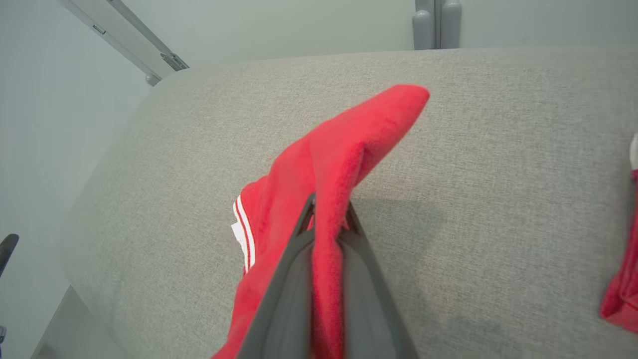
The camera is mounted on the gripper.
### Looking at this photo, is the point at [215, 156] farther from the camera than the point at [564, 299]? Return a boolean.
true

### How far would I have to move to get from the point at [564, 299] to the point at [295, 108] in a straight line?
30.5 centimetres

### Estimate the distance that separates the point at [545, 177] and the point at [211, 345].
32.5 centimetres

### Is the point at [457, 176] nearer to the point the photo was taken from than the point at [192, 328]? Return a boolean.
true

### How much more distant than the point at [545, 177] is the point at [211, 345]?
4.6 centimetres

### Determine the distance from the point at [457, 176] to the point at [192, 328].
29.4 centimetres

